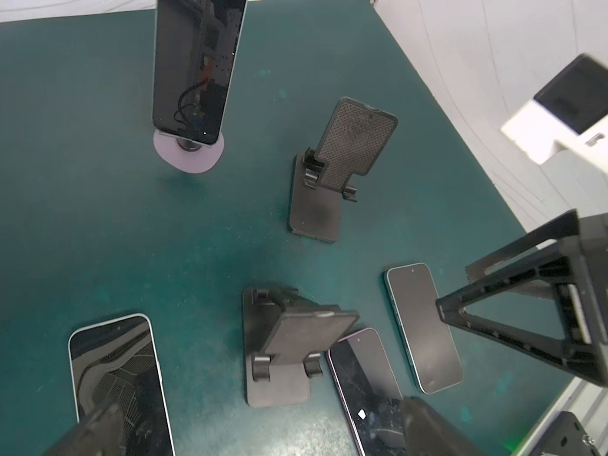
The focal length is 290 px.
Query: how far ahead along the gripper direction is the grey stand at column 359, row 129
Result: 26.5 cm
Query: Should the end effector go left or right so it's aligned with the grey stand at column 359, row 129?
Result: right
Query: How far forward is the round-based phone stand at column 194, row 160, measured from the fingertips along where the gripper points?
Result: 31.5 cm
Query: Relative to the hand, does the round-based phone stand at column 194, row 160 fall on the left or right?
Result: left
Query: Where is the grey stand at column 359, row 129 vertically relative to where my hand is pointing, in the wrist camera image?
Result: up by 5.6 cm
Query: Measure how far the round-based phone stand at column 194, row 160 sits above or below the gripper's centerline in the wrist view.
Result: up by 1.7 cm
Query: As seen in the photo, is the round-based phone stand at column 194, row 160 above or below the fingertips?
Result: above
